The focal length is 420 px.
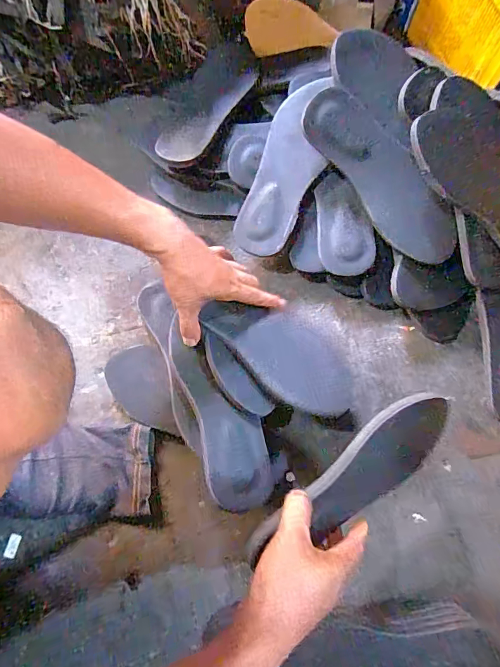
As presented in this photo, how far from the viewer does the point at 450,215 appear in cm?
52.6

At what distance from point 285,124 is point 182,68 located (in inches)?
8.18

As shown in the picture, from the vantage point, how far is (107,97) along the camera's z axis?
2.015 ft

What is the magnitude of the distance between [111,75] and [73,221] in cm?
32.9

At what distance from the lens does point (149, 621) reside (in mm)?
470

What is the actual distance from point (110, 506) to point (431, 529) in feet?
1.26

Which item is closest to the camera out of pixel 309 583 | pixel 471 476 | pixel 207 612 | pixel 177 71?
pixel 309 583

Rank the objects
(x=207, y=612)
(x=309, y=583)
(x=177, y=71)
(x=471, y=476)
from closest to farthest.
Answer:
(x=309, y=583) → (x=207, y=612) → (x=471, y=476) → (x=177, y=71)

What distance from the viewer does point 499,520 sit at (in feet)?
1.75

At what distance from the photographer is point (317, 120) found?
20.17 inches

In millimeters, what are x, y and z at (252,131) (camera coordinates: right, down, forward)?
(3, -273, 555)

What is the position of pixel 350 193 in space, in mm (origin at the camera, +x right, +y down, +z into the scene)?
(127, -178, 527)

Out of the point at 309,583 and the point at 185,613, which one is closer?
the point at 309,583

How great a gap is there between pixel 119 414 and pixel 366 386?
0.32 m

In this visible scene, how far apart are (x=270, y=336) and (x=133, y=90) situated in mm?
427

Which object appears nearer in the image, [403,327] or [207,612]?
[207,612]

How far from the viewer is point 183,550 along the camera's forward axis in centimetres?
50.5

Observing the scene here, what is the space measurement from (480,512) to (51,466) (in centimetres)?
51.8

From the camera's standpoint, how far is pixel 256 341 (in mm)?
522

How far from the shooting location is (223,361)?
1.698ft

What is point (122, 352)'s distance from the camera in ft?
1.81

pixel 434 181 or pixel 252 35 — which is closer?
pixel 434 181

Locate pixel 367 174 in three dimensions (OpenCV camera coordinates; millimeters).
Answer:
(146, -199, 517)
